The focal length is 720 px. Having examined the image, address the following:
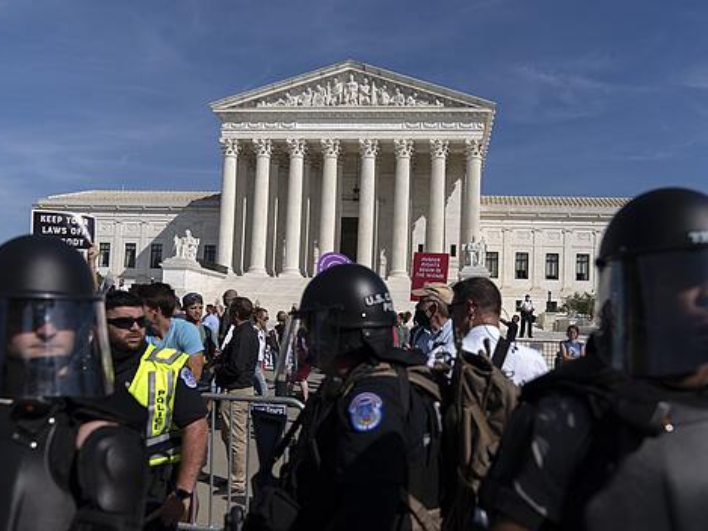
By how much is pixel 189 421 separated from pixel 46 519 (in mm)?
1773

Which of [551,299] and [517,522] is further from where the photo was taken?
[551,299]

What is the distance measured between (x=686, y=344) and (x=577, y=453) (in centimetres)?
36

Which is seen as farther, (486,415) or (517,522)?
(486,415)

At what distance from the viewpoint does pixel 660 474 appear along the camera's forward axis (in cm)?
154

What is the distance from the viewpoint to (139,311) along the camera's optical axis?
148 inches

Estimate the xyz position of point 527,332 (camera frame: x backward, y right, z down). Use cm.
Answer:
(-3175, 777, 300)

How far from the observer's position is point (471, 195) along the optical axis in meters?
44.6

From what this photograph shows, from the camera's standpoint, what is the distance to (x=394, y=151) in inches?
1845

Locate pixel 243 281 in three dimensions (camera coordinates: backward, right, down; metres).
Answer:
(-44.24, -6.75, 0.97)

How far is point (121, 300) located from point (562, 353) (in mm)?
10751

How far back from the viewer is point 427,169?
160 ft

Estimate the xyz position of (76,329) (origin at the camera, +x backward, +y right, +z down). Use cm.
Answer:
(-215, -82, 19)

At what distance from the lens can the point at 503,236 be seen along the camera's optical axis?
5031 cm

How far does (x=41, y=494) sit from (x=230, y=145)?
1804 inches

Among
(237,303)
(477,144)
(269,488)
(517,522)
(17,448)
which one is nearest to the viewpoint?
(517,522)

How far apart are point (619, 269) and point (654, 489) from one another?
0.52m

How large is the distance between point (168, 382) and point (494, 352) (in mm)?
1750

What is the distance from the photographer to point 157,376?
3665 mm

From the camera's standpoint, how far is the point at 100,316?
7.39 ft

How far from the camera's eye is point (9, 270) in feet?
6.97

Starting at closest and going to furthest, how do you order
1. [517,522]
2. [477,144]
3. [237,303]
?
[517,522]
[237,303]
[477,144]

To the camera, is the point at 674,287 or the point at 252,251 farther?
the point at 252,251
